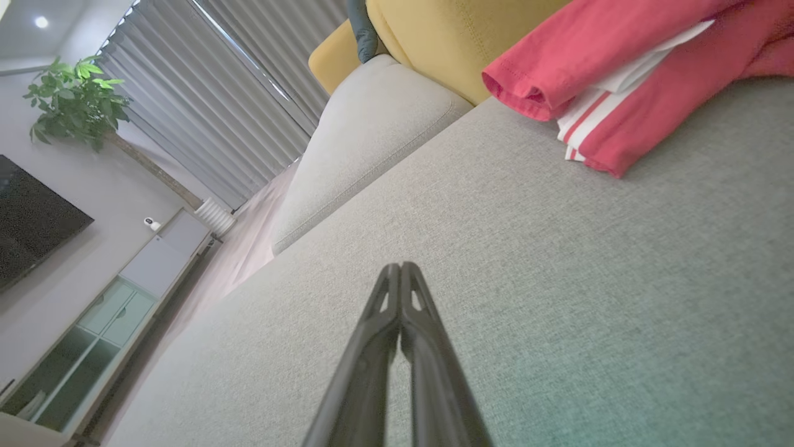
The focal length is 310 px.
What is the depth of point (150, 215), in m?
2.92
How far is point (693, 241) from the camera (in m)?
0.13
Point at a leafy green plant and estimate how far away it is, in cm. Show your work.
Location: (75, 102)
Edges: (74, 65), (78, 142)
Apparent span = √((78 - 74)² + (142 - 65)²) = 77 px
True span ≈ 65.4 cm
Distance = focal length × true span / apparent span = 310 × 65.4 / 77 = 263.3 cm
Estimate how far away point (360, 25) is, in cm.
204.8
